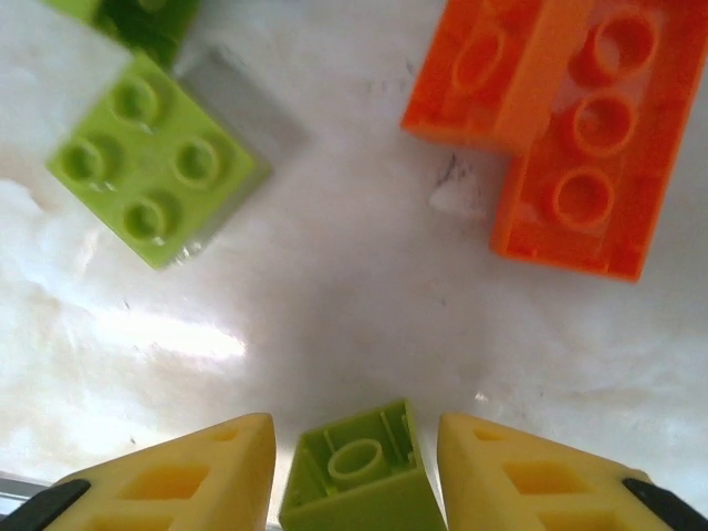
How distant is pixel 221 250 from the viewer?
0.357 ft

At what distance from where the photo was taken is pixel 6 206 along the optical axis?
0.108 m

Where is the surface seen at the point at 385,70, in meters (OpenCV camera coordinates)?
(0.007, -0.047, 0.101)

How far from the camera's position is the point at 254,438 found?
7.8 centimetres

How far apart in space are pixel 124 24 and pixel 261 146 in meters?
0.035

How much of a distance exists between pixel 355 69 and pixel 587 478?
0.304ft

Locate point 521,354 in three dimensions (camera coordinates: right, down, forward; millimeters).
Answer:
(43, 22, 112)

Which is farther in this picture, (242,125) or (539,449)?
(242,125)

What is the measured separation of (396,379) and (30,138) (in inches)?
4.30

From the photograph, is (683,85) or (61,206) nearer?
(683,85)

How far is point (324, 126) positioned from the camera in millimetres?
103

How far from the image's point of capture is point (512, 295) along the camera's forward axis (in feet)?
0.358

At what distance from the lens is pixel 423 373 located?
113mm

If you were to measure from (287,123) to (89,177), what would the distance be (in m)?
0.044

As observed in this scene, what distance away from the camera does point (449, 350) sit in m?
0.112

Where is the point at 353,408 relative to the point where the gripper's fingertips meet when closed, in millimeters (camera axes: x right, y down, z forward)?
(-1, 1, 22)

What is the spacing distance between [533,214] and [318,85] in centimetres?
5.8

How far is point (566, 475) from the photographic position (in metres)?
0.068

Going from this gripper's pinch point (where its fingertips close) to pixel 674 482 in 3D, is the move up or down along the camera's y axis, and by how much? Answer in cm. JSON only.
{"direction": "down", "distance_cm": 2.2}

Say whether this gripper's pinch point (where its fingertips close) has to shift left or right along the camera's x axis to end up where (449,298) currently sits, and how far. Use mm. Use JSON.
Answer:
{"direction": "right", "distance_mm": 23}

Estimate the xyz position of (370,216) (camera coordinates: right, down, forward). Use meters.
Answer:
(0.004, -0.013, 0.107)

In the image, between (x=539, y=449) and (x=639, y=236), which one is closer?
(x=539, y=449)

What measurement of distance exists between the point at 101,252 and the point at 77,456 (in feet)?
0.192

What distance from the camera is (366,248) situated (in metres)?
0.108

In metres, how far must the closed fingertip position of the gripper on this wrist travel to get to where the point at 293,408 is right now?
0.028
